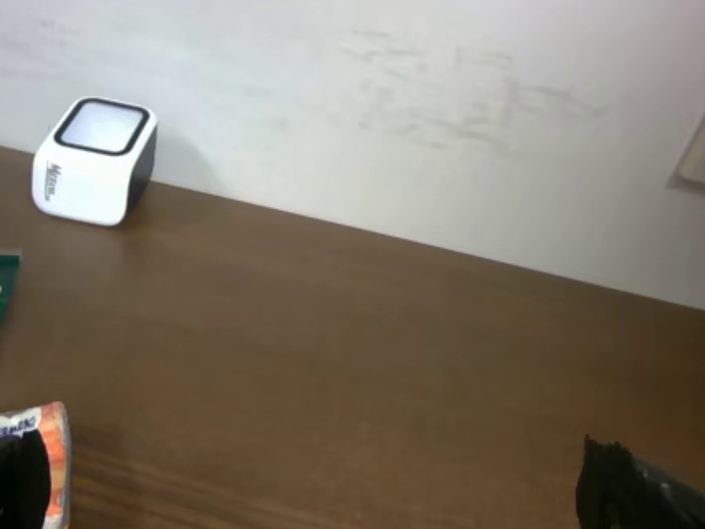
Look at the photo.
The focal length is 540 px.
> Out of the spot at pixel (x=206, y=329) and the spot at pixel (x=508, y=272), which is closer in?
The nearer one is the spot at pixel (x=206, y=329).
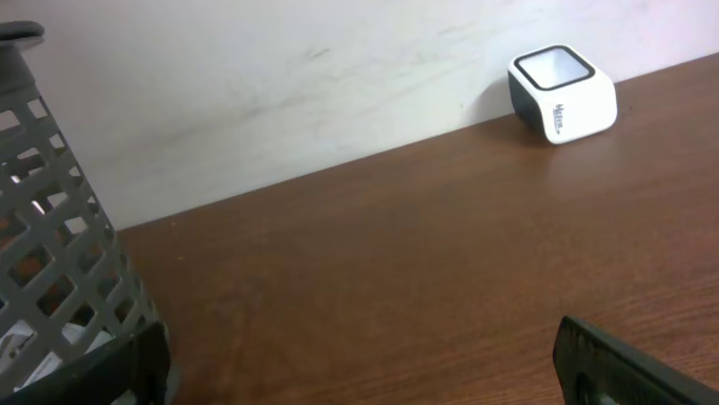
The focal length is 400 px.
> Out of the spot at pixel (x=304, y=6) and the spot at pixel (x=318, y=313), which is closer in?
The nearer one is the spot at pixel (x=318, y=313).
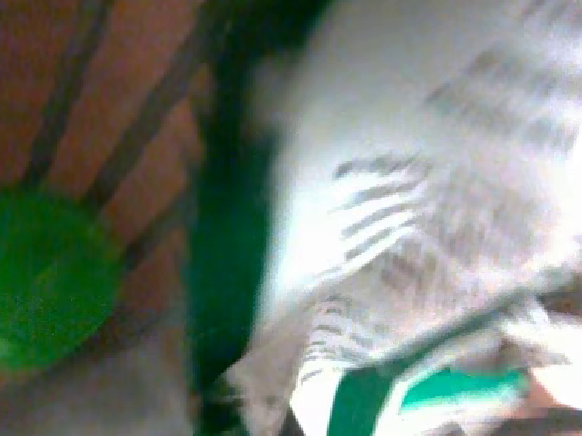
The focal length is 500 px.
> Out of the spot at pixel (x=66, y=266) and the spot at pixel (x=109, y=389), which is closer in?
The nearer one is the spot at pixel (x=66, y=266).
